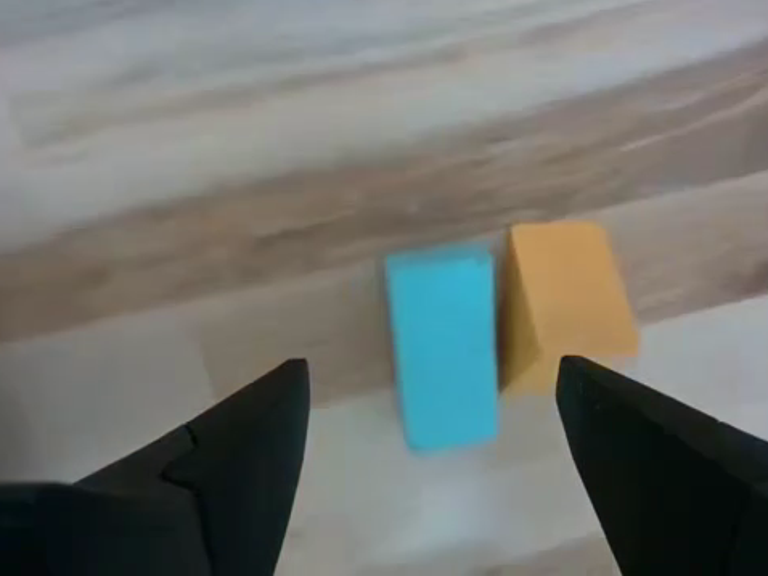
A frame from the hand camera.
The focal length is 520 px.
Input: Measure how far the block @ (439, 279) is from the gripper's fingertips. A rough figure will do. Use a full sentence.
Output: The block @ (439, 279) is located 0.04 m from the end effector's fingertips.
